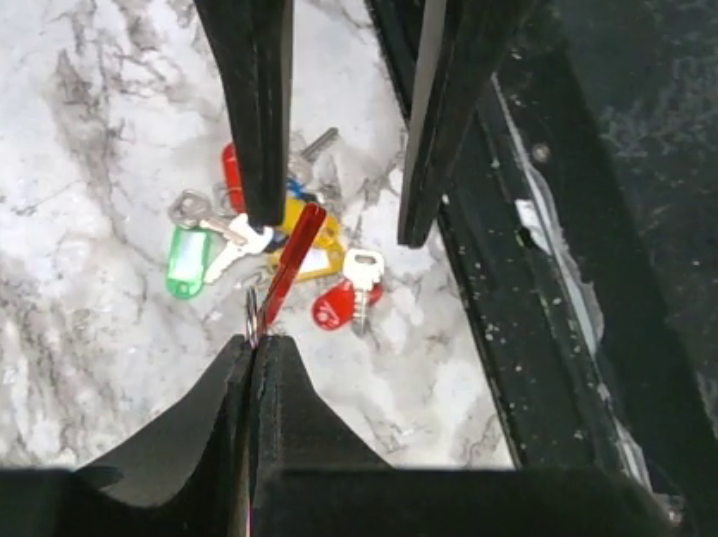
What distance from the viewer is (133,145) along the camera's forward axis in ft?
1.354

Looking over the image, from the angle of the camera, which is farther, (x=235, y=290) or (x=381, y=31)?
(x=381, y=31)

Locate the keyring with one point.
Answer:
(283, 271)

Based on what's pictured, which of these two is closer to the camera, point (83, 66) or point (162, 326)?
point (162, 326)

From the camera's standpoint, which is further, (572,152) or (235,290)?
(572,152)

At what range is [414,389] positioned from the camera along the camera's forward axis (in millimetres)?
414

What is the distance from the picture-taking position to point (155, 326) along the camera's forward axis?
1.283 feet

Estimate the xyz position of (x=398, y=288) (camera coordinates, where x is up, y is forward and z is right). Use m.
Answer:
(-0.012, 0.426, 0.024)

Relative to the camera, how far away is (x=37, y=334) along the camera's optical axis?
0.376 meters

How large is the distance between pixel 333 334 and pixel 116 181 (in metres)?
0.164

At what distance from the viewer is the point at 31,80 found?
1.341 ft

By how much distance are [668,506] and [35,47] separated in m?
0.489

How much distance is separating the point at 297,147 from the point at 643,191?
0.776 ft

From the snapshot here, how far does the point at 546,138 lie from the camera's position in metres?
0.470

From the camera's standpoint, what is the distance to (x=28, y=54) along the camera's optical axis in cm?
41.2

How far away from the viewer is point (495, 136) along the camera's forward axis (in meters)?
0.466

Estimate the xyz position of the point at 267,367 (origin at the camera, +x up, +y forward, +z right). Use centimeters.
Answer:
(-1.8, 11.9, -1.6)

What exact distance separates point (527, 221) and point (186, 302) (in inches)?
8.93
